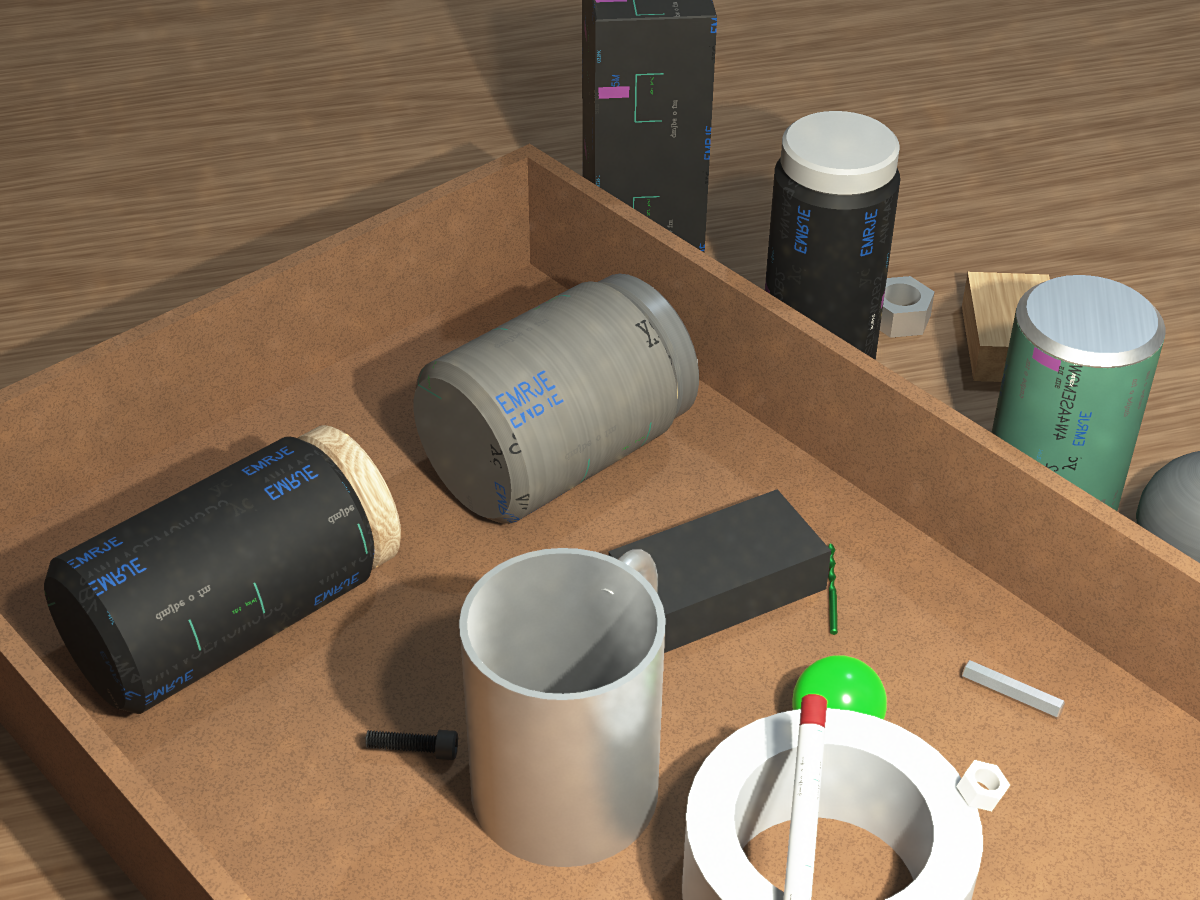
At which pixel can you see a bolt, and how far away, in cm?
[416, 742], 76.0 cm

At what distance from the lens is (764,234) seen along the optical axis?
3.480 ft

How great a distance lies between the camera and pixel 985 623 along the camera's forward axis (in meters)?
0.824

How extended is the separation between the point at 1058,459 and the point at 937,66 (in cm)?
46.9

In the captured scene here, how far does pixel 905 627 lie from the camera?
82.2 centimetres

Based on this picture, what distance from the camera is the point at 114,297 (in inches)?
39.82

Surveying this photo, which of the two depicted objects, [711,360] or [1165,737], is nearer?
[1165,737]

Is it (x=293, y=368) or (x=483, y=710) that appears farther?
(x=293, y=368)

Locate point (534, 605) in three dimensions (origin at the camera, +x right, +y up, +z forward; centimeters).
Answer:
(-2.7, -6.3, 72.8)

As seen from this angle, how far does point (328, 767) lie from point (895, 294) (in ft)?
1.414

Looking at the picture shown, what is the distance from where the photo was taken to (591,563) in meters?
0.712

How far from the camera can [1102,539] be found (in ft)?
2.548

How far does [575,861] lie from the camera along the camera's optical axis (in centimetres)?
72.2

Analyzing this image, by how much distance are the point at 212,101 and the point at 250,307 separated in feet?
1.051

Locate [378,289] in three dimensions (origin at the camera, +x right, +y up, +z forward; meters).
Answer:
(-0.118, 0.086, 0.958)

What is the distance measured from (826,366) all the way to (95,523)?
363 mm

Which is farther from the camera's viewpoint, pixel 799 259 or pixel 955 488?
pixel 799 259

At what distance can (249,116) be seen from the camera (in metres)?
1.157
